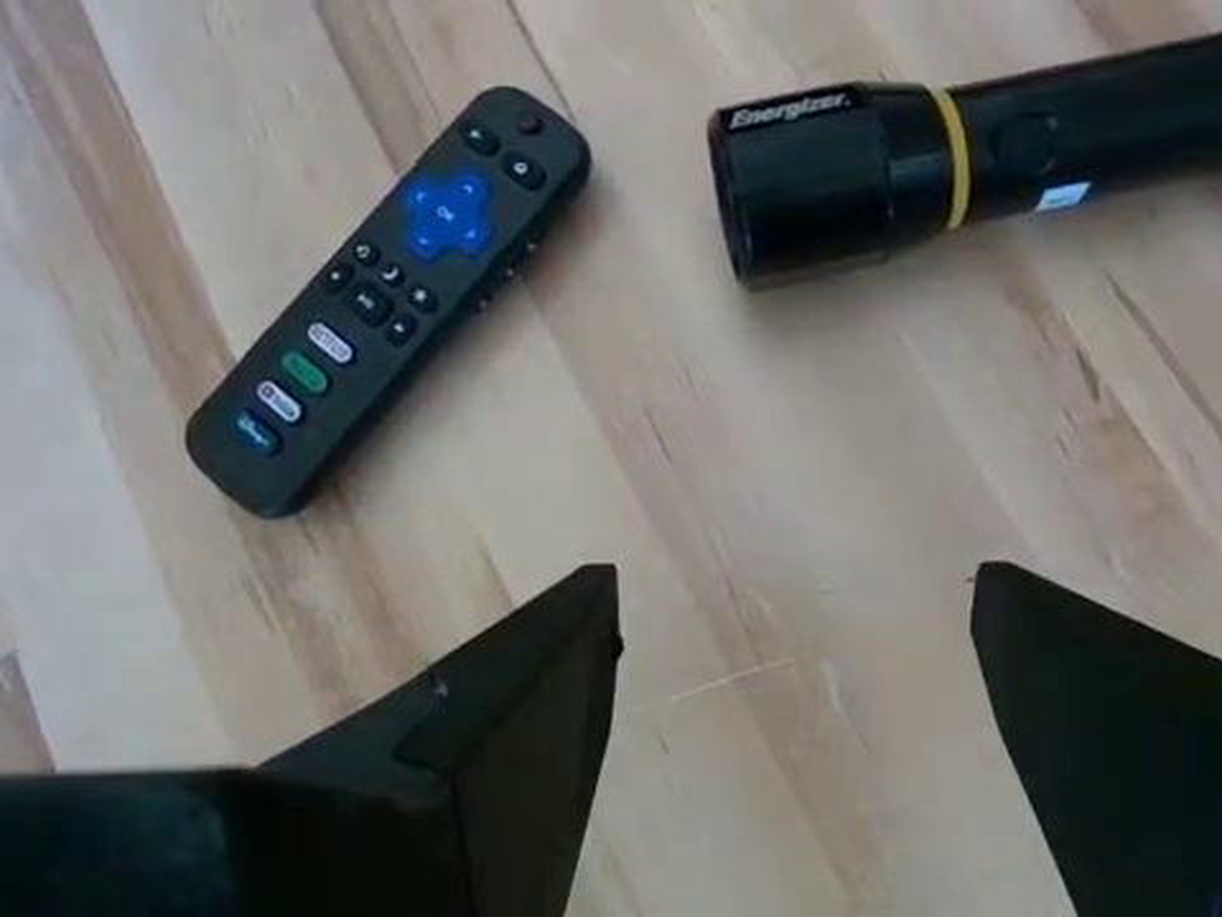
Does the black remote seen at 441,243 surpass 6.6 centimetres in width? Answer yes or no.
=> no
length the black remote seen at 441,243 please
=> 13.7 centimetres
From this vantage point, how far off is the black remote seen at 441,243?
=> 22.8 centimetres
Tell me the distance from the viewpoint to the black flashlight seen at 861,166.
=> 20.2 centimetres
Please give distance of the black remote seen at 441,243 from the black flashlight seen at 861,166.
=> 11.5 centimetres
